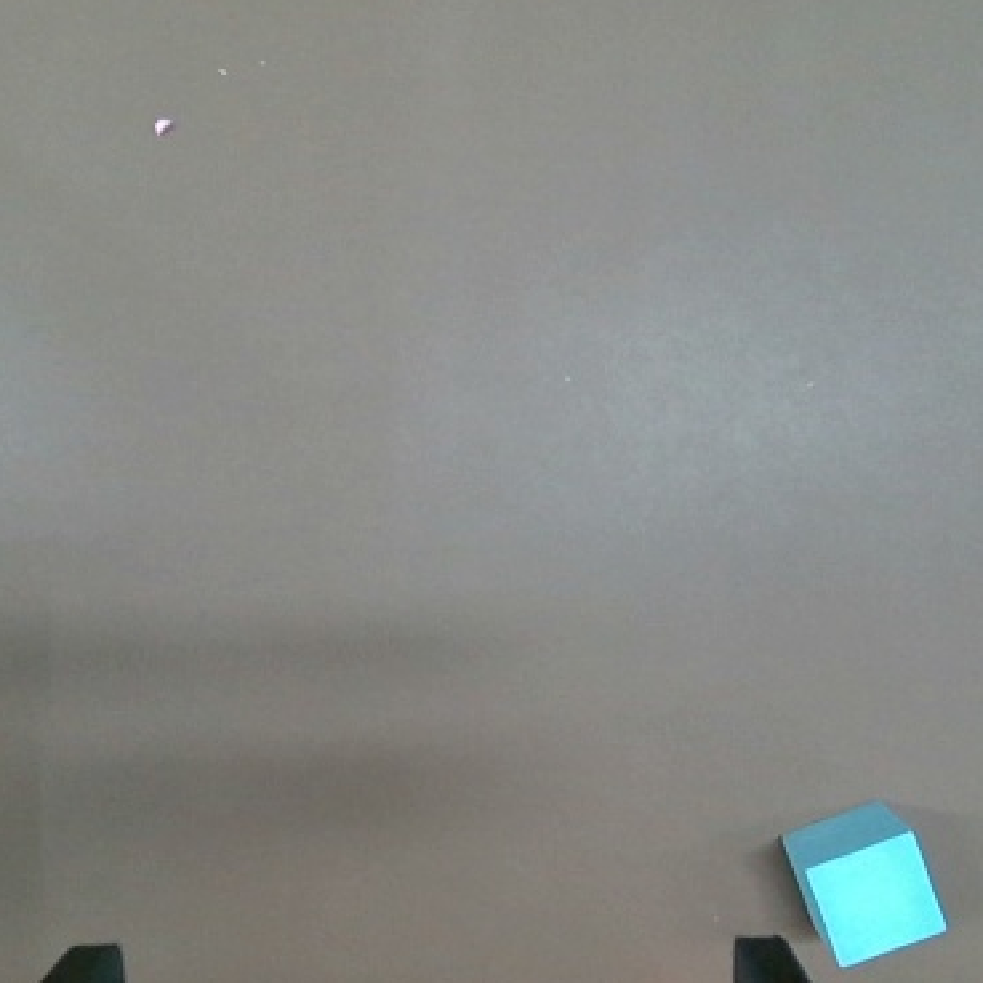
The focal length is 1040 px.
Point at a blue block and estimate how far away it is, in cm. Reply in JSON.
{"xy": [859, 864], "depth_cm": 55.2}
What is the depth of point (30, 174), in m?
0.585
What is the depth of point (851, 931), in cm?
55.4
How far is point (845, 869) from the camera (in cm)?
55.2
